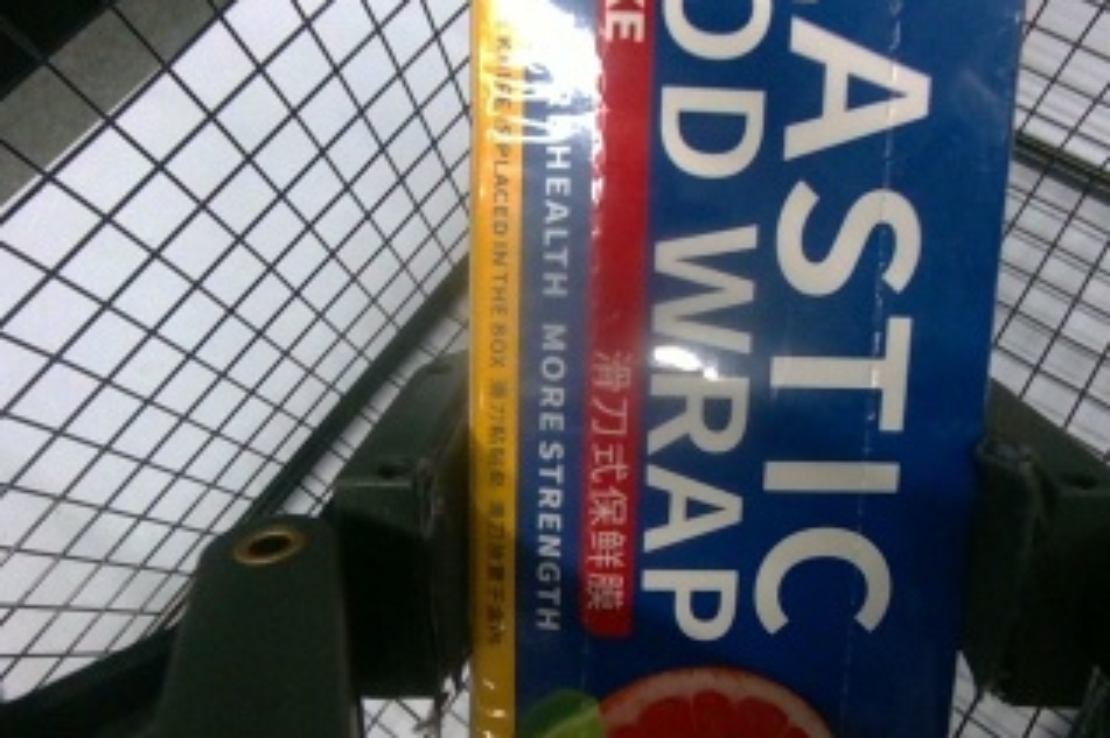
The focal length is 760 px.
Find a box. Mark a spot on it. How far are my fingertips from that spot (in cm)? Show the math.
Where the fingertips would meet: at (678, 418), depth ≈ 11.2 cm
Box: at (747, 106), depth ≈ 6.8 cm
Forward = object depth − fingertip depth = 6.8 − 11.2 = -4.4 cm
Right of the fingertips ≈ 0.3 cm
Down from the fingertips ≈ -3.0 cm
Total distance = √(forward² + right² + down²) = √((-4.4)² + 0.3² + (-3.0)²) = 5.3 cm
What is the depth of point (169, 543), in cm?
20.6
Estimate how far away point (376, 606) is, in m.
0.069
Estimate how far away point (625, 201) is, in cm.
6.8
